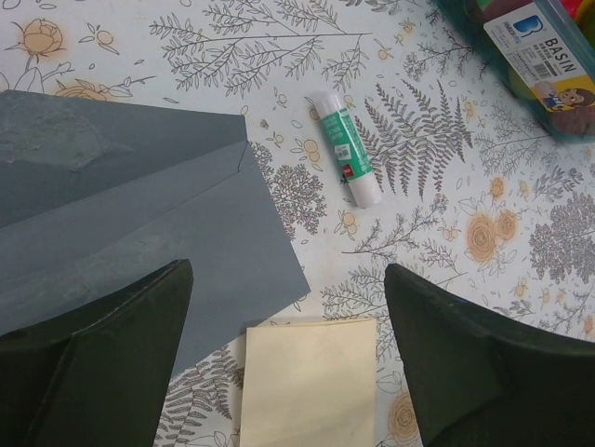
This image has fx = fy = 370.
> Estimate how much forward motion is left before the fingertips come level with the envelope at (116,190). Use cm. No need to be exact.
Something like 6 centimetres.
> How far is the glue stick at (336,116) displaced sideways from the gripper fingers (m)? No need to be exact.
Probably 0.03 metres to the right.
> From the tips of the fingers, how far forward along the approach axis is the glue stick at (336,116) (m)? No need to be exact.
Still 0.13 metres.
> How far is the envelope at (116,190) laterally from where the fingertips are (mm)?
Approximately 94 millimetres to the left.
